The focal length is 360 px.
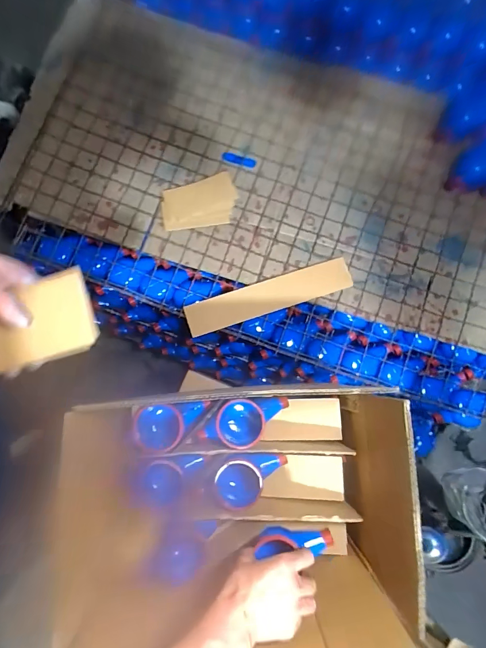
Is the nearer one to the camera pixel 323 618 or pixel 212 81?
pixel 323 618

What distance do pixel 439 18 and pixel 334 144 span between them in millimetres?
335

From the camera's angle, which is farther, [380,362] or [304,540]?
[380,362]

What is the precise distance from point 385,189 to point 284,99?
0.31m

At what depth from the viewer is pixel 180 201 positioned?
81.5cm

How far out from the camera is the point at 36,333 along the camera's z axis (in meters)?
0.34

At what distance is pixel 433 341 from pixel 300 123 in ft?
1.89

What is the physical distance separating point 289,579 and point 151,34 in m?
1.07

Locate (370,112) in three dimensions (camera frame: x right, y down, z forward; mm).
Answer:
(288, -478, 810)

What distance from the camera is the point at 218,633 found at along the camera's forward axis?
347 mm

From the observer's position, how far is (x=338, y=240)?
2.652ft

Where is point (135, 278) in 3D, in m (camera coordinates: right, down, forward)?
(-0.245, -0.103, 0.817)

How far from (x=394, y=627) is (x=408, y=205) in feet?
2.45

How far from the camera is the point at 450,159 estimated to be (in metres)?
0.82

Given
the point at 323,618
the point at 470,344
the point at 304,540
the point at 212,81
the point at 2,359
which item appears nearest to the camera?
the point at 2,359

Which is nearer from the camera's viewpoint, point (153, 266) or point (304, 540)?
point (304, 540)

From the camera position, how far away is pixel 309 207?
0.82m

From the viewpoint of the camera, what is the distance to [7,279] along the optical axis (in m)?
0.35

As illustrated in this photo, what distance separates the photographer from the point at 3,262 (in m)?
0.35

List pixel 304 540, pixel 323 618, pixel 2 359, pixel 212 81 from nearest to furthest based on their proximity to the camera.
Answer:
pixel 2 359
pixel 323 618
pixel 304 540
pixel 212 81

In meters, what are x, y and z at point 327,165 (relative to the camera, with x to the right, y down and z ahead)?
(0.195, -0.364, 0.822)

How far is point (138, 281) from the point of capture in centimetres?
81.9

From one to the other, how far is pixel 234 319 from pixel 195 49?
2.050 ft
